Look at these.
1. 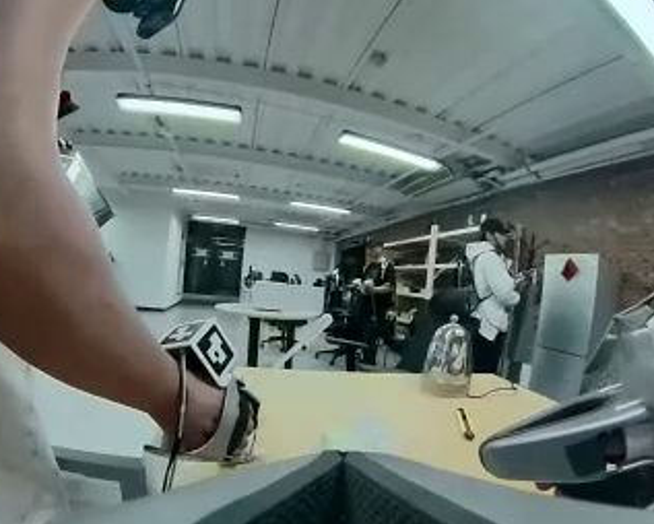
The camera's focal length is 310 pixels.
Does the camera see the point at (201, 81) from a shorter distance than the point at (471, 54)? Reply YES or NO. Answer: NO
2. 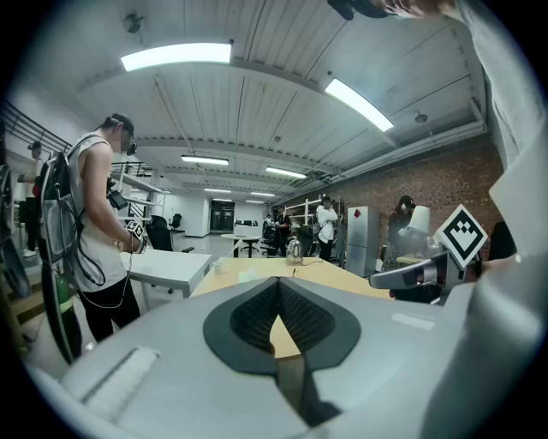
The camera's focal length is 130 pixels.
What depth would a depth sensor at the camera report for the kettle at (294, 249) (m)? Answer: 1.08
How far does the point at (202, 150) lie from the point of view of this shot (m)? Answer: 2.75
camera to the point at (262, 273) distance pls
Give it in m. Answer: 0.84
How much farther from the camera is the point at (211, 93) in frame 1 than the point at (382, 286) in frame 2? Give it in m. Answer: 2.81
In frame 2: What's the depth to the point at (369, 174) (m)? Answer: 2.82
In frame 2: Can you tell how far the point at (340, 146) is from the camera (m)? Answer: 2.57
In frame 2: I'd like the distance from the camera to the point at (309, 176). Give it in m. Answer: 4.05
